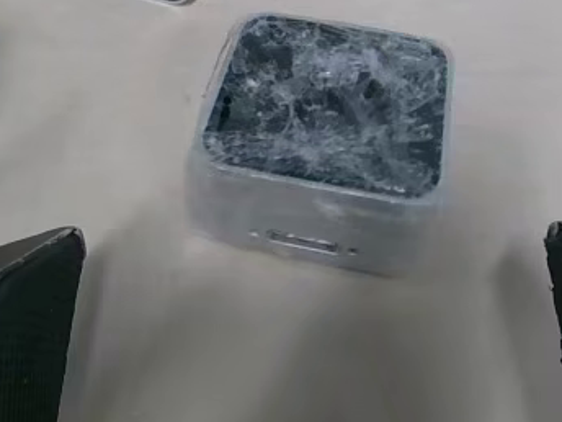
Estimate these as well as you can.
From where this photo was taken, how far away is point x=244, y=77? Its depth is about 11.5cm.
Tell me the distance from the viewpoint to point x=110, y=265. The camera is 11.6cm from point x=110, y=265.
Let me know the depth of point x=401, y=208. The depth is 10.1cm.
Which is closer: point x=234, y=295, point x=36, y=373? That's point x=36, y=373.
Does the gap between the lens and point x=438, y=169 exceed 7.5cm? yes
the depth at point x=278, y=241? Close to 11.6cm.
